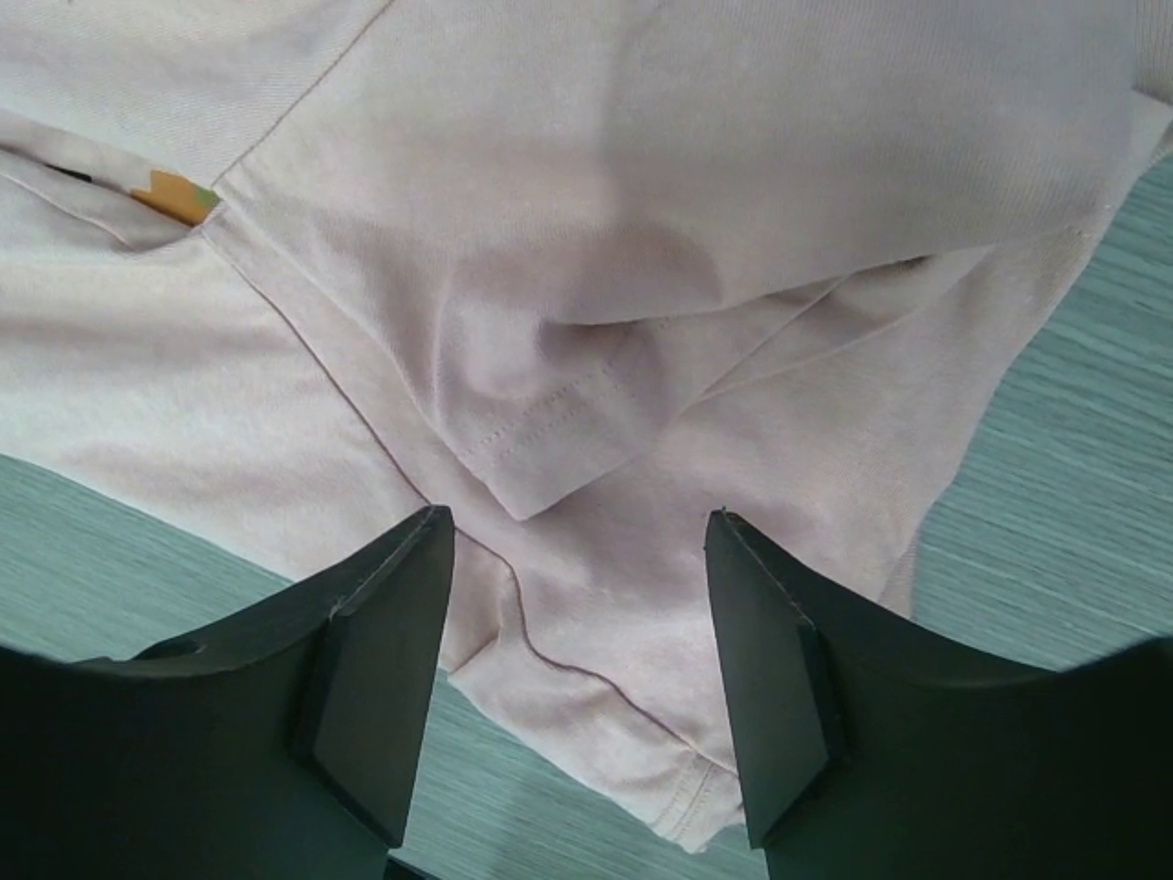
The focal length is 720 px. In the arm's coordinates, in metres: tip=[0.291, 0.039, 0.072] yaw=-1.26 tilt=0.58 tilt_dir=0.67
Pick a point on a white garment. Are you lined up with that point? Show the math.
White garment: at (569, 274)
Spot straight below the gripper: (616, 454)
Error right in the picture ≈ -0.013 m
Error up in the picture ≈ 0.046 m
Picture right, in the arm's axes = (cos(yaw), sin(yaw)) = (cos(-1.26), sin(-1.26)) = (0.306, -0.952)
Picture up, in the arm's axes = (-sin(yaw), cos(yaw)) = (0.952, 0.306)
Move = error right × picture right + error up × picture up = -0.013 × (0.306, -0.952) + 0.046 × (0.952, 0.306) = (0.040, 0.026) m
Target = tip + move = (0.291, 0.039) + (0.040, 0.026) = (0.331, 0.065) m
Length of the move = √(0.040² + 0.026²) = 0.048 m
Lined up (within 0.02 m)? 0.048 ≥ 0.02, so no
